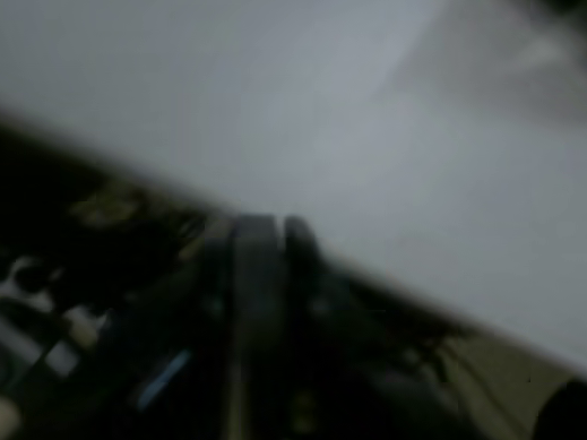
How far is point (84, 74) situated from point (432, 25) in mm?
67

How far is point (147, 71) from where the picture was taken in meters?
0.109

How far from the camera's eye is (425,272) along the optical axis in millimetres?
126

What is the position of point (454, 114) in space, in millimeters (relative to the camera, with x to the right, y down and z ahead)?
(31, -20, 128)

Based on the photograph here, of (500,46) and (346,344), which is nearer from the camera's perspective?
(346,344)

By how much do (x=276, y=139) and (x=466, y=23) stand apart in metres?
0.045

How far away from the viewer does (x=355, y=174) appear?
0.397ft

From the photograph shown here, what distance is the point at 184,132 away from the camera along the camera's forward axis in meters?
0.111

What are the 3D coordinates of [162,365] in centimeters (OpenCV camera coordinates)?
(-1.7, 1.9, 7.7)

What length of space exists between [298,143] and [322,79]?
13 mm

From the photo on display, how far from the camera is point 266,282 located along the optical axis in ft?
0.320

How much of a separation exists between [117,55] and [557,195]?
0.093m

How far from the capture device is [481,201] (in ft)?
0.426

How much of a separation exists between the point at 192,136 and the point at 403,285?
5.1 cm

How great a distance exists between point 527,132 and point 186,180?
7.2cm

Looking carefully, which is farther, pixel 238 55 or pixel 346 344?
pixel 238 55

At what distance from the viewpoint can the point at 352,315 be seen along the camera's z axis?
0.287 feet

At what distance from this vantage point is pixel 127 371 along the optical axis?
0.075 metres

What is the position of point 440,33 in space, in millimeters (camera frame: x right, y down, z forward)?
(28, -36, 126)

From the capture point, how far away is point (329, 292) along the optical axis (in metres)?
0.090
